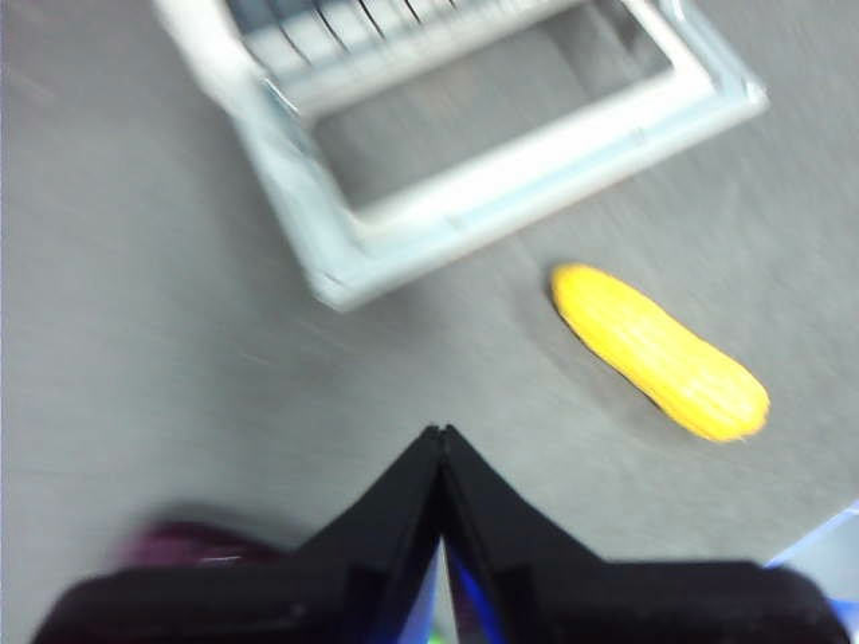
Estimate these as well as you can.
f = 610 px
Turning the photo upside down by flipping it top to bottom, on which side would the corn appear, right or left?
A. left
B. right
B
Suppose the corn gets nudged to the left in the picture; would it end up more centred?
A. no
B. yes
B
